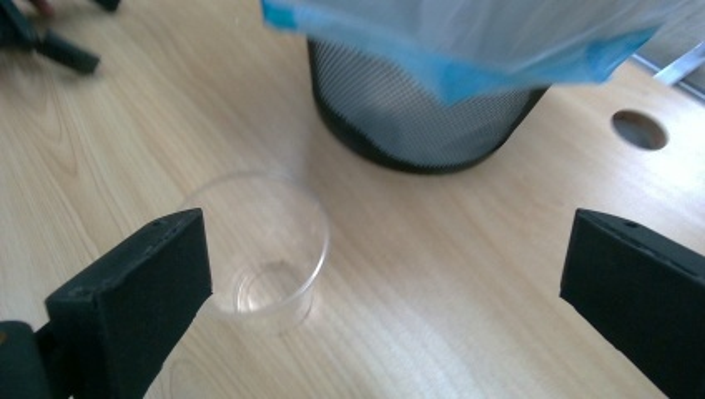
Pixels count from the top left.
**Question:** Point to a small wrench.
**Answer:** not found

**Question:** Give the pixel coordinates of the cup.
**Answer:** (261,250)

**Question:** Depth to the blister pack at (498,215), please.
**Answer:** blister pack not found

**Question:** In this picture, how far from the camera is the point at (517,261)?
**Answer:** approximately 25.7 cm

